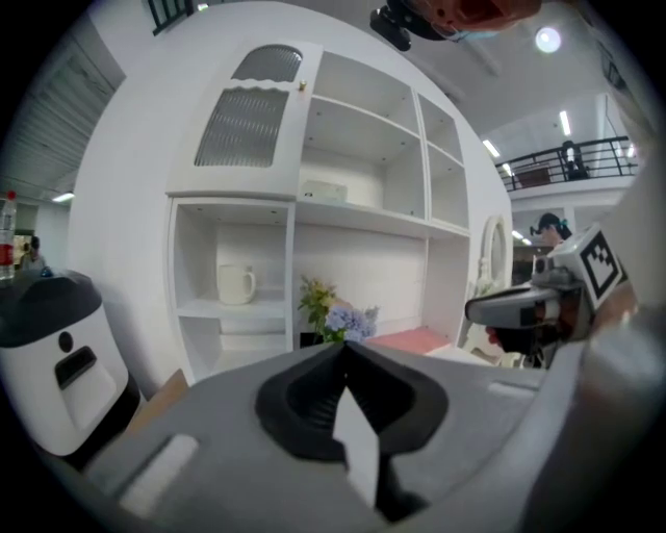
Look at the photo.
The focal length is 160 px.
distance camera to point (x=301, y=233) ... 60.5 centimeters
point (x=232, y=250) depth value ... 52.2 centimeters
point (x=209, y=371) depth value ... 37.2 centimeters
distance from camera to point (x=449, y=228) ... 51.6 centimeters
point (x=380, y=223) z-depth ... 52.7 centimeters
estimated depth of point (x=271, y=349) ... 56.7 centimeters
